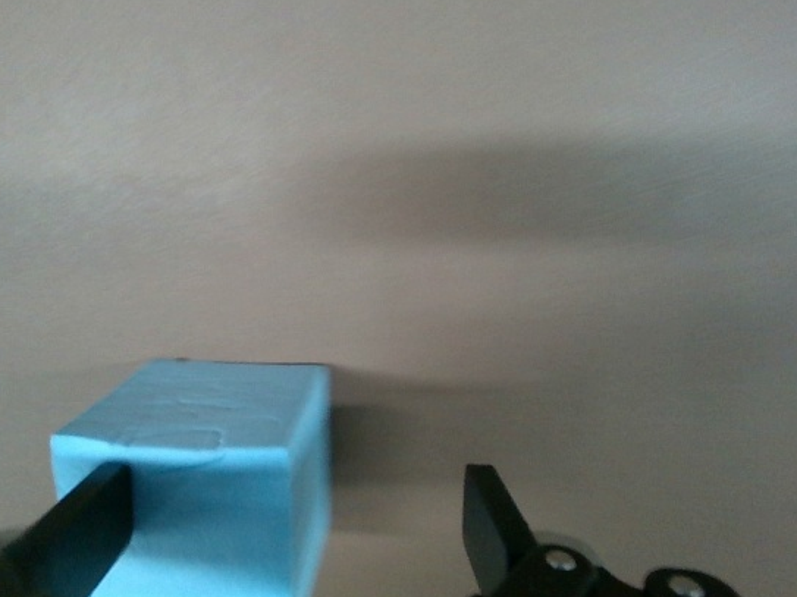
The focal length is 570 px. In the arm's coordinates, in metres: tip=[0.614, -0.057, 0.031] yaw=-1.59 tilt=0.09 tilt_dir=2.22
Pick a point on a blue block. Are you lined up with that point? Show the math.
Blue block: pixel (213, 492)
Where the gripper would land: (297, 498)
Offset right in the picture ≈ -0.017 m
Offset up in the picture ≈ 0.016 m
Picture right, in the arm's axes = (cos(yaw), sin(yaw)) = (cos(-1.59), sin(-1.59)) = (-0.019, -1.000)
Picture up, in the arm's axes = (-sin(yaw), cos(yaw)) = (1.000, -0.019)
Move = offset right · picture right + offset up · picture up = -0.017 · (-0.019, -1.000) + 0.016 · (1.000, -0.019) = (0.016, 0.017) m
New position = tip + move = (0.614, -0.057) + (0.016, 0.017) = (0.630, -0.040) m
Distance to move = √(0.016² + 0.017²) = 0.023 m
Lined up (within 0.02 m)? 0.023 ≥ 0.02, so no
